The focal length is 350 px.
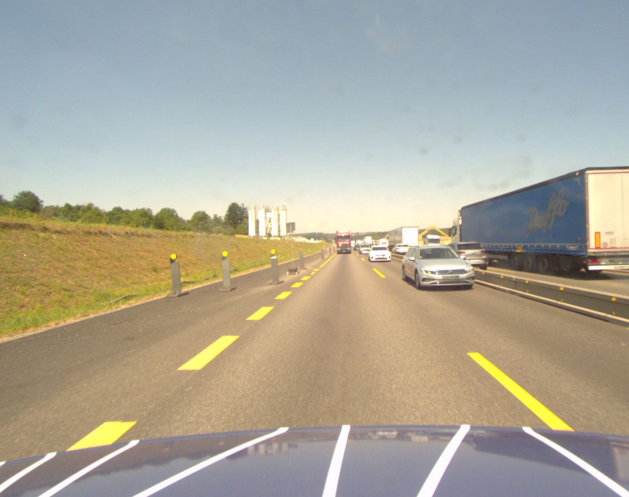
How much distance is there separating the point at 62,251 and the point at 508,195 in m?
21.2

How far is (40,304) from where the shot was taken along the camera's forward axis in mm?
11937

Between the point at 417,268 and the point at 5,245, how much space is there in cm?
1532

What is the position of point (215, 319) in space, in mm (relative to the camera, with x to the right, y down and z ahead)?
(-2286, 1694, 8576)

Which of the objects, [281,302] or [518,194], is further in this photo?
[518,194]

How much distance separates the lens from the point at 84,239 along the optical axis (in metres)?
19.0

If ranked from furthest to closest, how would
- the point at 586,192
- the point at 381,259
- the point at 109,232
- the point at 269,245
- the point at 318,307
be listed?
the point at 269,245 → the point at 381,259 → the point at 109,232 → the point at 586,192 → the point at 318,307

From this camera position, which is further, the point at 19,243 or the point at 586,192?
the point at 19,243

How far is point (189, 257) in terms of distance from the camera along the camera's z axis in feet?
85.7

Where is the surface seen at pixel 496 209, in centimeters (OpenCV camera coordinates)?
(1035, -216, 1903)

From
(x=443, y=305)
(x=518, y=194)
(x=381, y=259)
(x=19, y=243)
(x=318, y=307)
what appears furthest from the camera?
(x=381, y=259)

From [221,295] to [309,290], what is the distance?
3147mm

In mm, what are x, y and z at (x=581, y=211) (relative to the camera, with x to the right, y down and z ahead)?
(9560, -1322, 11716)

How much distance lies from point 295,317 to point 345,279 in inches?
349

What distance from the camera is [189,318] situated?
29.6 ft

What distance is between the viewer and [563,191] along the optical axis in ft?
42.0

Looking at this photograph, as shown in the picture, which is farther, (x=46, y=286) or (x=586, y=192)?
(x=46, y=286)

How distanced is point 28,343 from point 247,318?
4.27m

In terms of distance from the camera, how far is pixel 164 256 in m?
23.2

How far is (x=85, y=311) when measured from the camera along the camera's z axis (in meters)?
11.5

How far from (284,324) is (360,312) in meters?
1.97

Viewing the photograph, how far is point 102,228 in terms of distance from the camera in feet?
67.5

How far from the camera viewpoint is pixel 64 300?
12.8m
